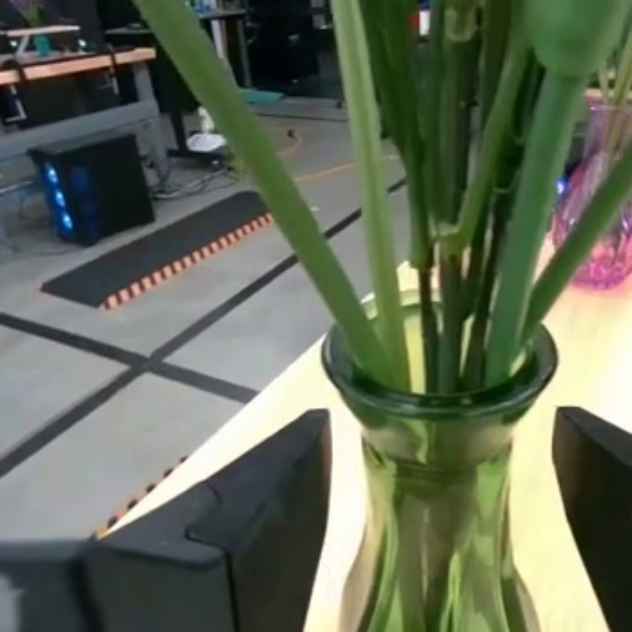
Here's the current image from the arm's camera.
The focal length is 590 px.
* **the green vase near column 436, row 596 offset from fingertips:** 3mm left; 20mm down; 20mm back
* **the pink vase near column 622, row 246 fingertip range:** 292mm
